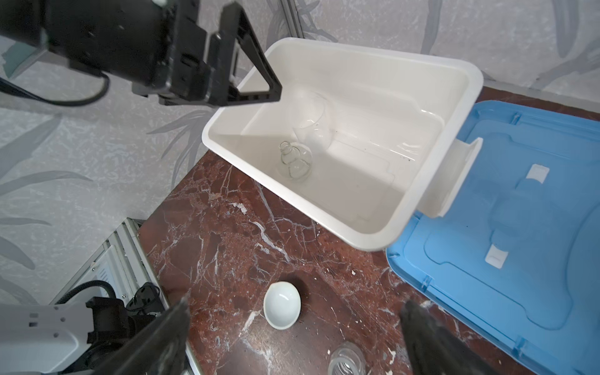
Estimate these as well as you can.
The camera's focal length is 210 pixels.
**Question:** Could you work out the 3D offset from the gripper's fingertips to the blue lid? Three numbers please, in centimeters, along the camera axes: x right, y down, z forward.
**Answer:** 29.2, 4.0, 19.3

